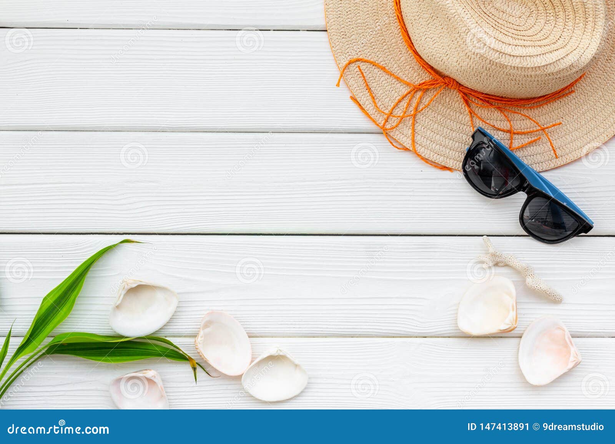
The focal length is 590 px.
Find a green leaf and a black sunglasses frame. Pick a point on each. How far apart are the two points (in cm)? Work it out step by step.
Green leaf: pixel (117, 349), depth ≈ 57.1 cm
Black sunglasses frame: pixel (521, 188), depth ≈ 56.7 cm
Gap in the image plane ≈ 41.7 cm
Depth gap = 57.1 - 56.7 = 0.4 cm
Distance = √(gap in the image plane² + depth gap²) = √(41.7² + 0.4²) = 41.7 cm
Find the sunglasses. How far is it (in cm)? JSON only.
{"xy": [526, 179], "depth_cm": 55.9}
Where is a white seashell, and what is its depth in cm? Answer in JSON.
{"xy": [142, 308], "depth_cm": 57.9}
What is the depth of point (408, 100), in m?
0.576
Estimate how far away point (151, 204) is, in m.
0.588
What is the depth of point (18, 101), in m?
0.588
